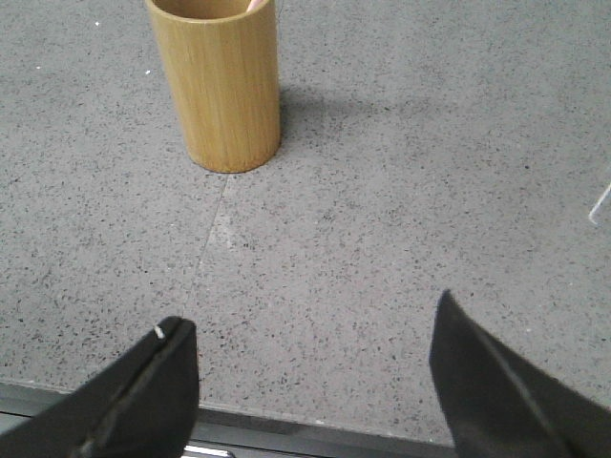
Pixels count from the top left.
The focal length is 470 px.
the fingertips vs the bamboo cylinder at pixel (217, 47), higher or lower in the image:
lower
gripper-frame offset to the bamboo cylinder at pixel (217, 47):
left 5.6 centimeters, up 6.7 centimeters and forward 20.5 centimeters
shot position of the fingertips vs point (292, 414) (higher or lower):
higher
